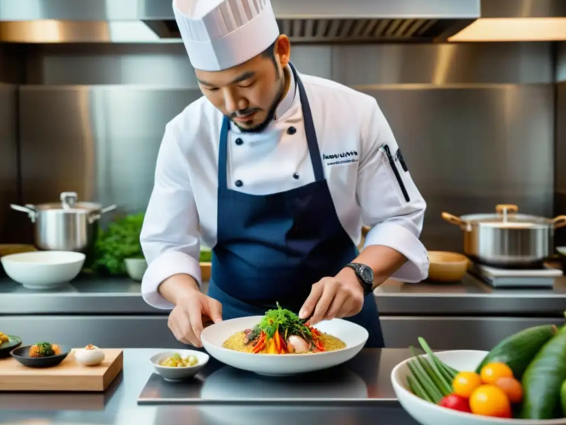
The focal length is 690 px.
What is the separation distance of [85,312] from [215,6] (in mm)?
1632

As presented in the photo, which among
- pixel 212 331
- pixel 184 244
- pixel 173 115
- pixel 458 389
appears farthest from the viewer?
pixel 173 115

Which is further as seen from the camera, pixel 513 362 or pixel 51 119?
pixel 51 119

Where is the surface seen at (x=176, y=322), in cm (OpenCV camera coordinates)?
(-25, 26, 162)

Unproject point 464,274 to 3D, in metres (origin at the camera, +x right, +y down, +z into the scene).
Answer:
(0.84, 0.28, 3.18)

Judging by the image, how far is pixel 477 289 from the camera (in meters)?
2.89

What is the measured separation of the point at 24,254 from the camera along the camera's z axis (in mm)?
3037

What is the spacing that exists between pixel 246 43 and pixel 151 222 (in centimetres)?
63

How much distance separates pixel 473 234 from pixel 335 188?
3.95 feet

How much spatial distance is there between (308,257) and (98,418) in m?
0.88

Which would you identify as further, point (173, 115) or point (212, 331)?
point (173, 115)

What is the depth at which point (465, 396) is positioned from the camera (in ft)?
3.64

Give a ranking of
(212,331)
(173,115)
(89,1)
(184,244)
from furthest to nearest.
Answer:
(173,115) > (89,1) > (184,244) > (212,331)

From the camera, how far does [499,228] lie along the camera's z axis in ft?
9.50

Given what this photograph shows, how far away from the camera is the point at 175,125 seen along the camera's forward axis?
2.03m

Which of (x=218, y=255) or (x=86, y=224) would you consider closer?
(x=218, y=255)

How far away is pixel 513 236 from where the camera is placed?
2881 mm

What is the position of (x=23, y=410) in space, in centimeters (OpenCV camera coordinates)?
(-51, 39, 135)

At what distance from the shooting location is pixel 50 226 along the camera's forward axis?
10.2 feet

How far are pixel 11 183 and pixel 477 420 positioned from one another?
3008 millimetres

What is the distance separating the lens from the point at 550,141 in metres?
3.47

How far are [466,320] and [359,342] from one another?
4.66 ft

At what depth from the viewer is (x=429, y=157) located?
350 centimetres
